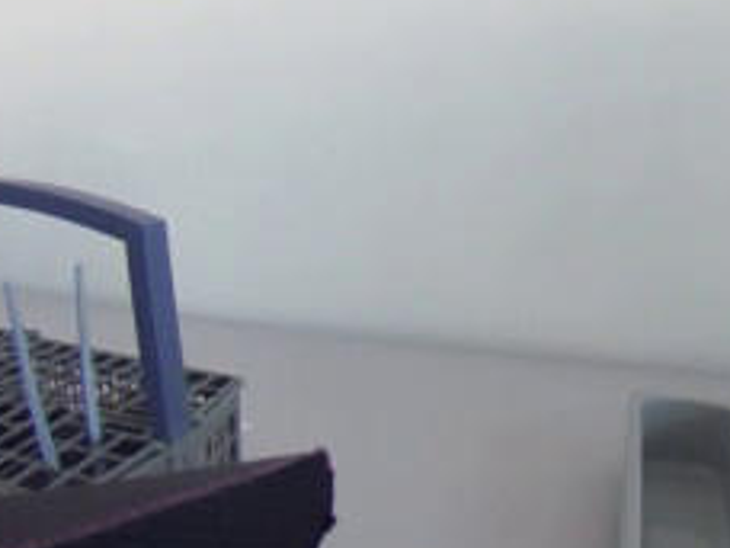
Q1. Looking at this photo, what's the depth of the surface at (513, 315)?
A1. Around 80.1 centimetres.

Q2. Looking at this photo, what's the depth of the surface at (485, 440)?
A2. Around 57.4 centimetres.

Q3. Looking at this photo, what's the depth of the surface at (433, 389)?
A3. Around 68.5 centimetres.

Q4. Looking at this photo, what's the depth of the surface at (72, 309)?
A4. Around 89.2 centimetres.

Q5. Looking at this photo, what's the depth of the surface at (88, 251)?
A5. Around 92.6 centimetres.

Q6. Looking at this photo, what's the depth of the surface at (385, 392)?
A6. Around 67.0 centimetres.

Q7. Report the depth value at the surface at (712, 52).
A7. Around 68.9 centimetres.

